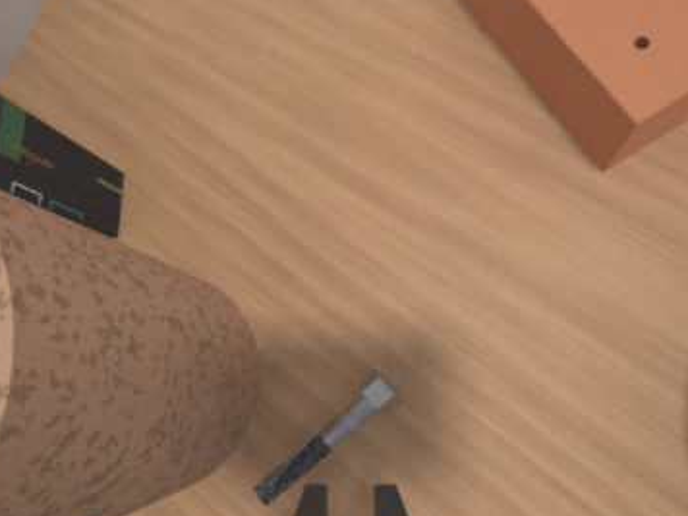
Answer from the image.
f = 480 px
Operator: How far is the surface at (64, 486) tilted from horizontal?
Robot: 89°
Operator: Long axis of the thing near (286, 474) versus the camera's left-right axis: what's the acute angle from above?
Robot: 40°
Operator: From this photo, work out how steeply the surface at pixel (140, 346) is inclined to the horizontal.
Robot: 89°
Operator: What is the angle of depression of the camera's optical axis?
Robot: 71°
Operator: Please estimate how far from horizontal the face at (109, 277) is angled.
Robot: 89°
